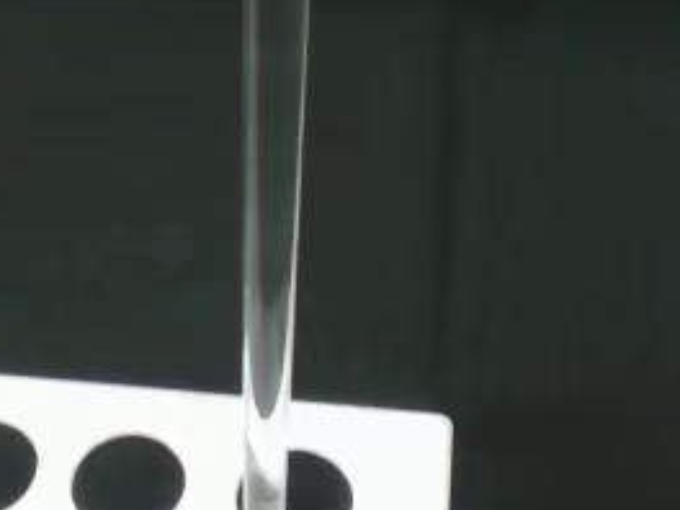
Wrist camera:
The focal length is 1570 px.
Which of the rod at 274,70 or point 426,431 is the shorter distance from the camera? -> point 426,431
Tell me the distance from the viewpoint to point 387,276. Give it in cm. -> 43.7cm
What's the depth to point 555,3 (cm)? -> 49.9cm
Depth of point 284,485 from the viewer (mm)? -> 306mm
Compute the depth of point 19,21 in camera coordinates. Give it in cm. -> 49.1cm
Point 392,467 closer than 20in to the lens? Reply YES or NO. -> YES
